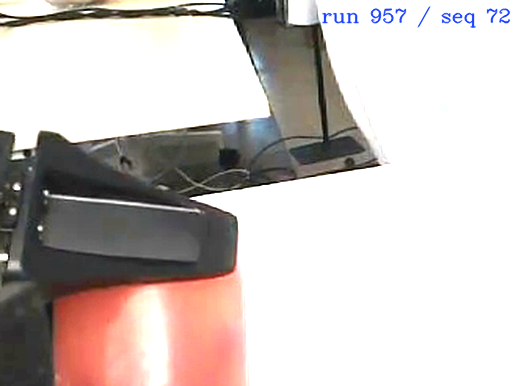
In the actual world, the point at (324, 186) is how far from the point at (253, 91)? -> roughly 46.9 centimeters
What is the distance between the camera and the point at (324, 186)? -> roughly 95.5 centimeters
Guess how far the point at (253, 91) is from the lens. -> roughly 138.2 centimeters
